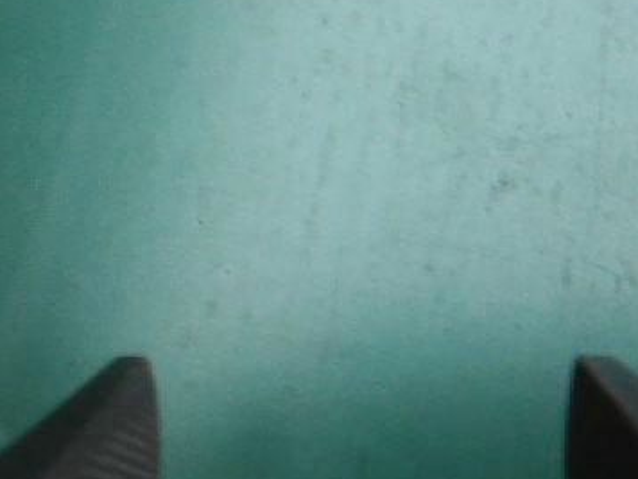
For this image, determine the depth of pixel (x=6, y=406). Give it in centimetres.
23.5
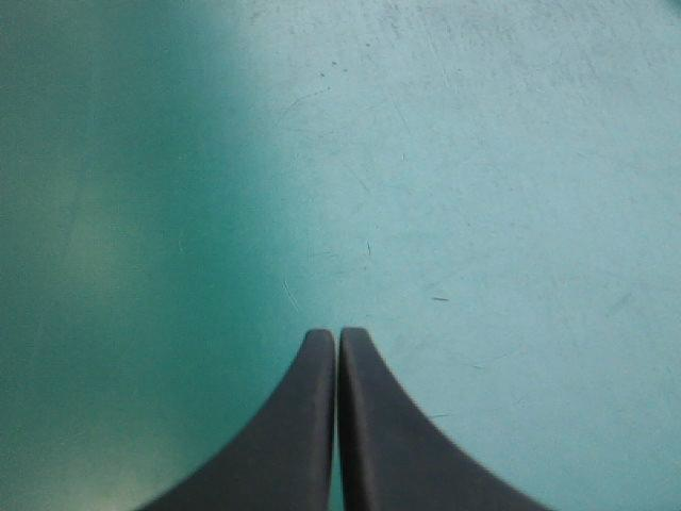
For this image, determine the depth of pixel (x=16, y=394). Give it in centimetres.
29.0
